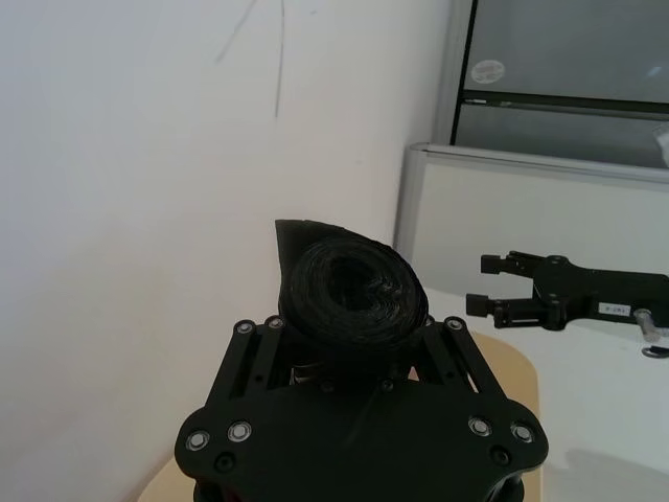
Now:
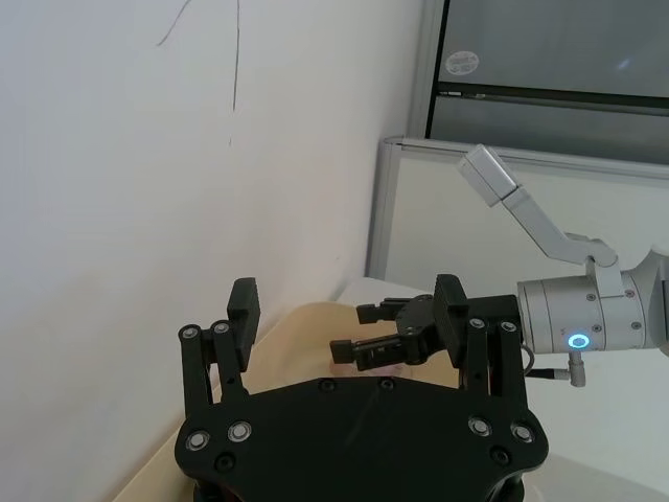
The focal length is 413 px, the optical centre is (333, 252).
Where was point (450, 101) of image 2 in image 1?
[475, 109]
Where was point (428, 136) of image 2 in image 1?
[452, 143]
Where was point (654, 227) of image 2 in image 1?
out of view
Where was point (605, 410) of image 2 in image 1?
[630, 417]
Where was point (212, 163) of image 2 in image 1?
[256, 168]
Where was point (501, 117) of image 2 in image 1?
[526, 124]
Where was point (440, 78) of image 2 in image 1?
[466, 87]
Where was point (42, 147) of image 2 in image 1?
[123, 154]
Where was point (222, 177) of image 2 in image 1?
[263, 181]
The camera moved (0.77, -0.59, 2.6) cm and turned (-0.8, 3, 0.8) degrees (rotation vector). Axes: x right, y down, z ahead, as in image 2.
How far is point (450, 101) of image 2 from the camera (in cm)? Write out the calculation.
Same point in image 1: (475, 109)
Lens distortion: small
Corrected for the turn = (475, 109) rotated by (0.8, -3, -0.8) degrees = (450, 103)
Parallax in y = 103 - 101 = 2 px, too small to triangulate
Estimated depth: about 84.9 cm
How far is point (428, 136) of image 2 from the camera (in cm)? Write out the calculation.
Same point in image 1: (452, 143)
Lens distortion: small
Corrected for the turn = (452, 143) rotated by (0.8, -3, -0.8) degrees = (428, 137)
Parallax in y = 137 - 136 = 1 px, too small to triangulate
Estimated depth: about 90.6 cm
